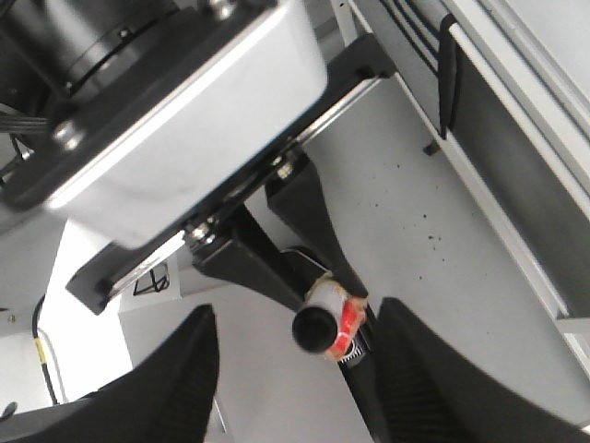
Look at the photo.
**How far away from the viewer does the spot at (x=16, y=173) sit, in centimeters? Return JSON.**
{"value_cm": 10.8}

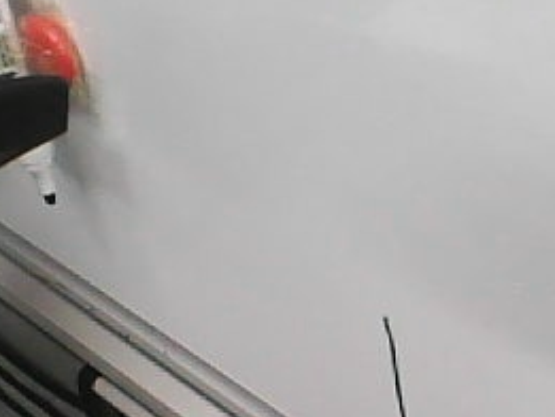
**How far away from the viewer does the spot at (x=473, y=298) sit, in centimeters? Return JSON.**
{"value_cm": 28.9}

